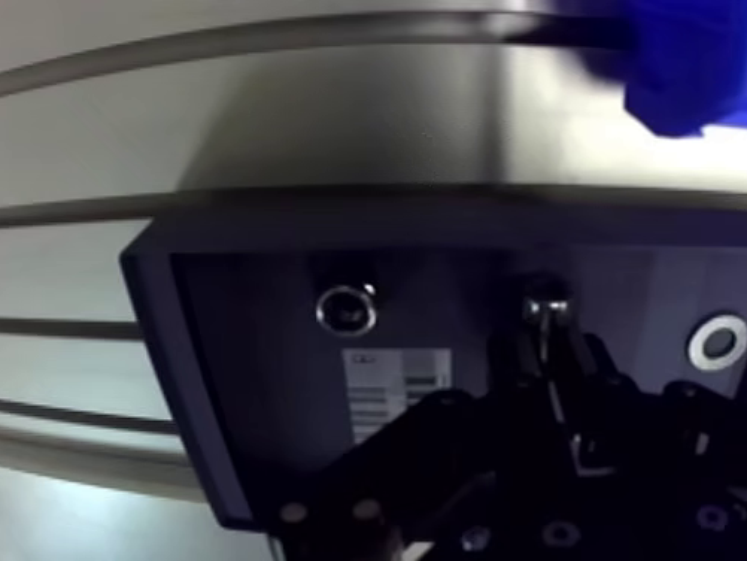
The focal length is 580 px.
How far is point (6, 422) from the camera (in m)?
0.23
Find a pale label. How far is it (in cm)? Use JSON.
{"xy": [400, 381], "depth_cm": 19.4}
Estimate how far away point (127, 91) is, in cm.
15.0
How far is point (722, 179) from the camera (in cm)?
16.2
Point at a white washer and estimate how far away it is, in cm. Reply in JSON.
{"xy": [719, 343], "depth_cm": 18.4}
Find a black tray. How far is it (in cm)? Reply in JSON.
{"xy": [468, 239], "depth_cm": 14.0}
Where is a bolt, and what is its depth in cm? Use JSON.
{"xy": [546, 303], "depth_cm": 16.4}
